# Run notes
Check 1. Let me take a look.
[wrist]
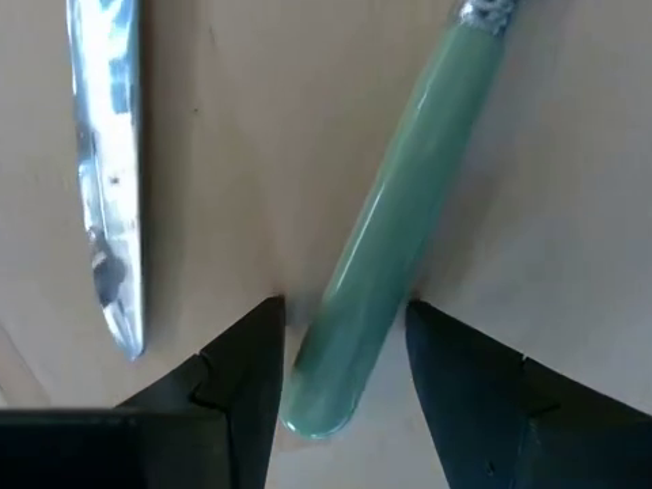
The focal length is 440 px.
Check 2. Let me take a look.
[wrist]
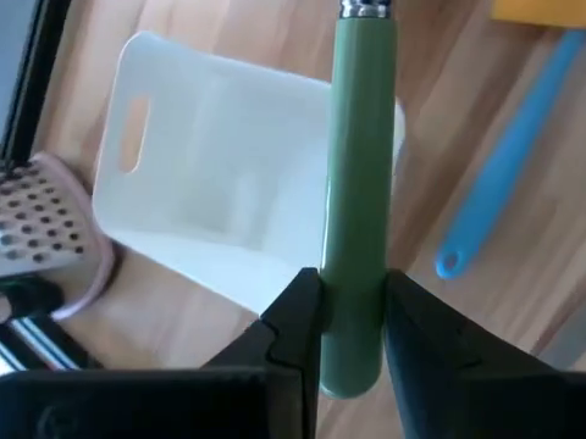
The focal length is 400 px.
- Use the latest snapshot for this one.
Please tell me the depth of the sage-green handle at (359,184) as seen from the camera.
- 3.7 inches
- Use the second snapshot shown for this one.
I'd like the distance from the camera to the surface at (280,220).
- 12.3 inches
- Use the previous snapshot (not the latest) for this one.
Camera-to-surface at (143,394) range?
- 2.4 inches
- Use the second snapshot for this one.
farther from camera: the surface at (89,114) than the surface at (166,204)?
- yep
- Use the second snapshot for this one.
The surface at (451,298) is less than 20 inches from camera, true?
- yep
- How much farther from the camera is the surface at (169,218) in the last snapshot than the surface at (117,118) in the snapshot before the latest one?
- 9.0 inches
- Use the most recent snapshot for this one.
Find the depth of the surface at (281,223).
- 12.2 inches
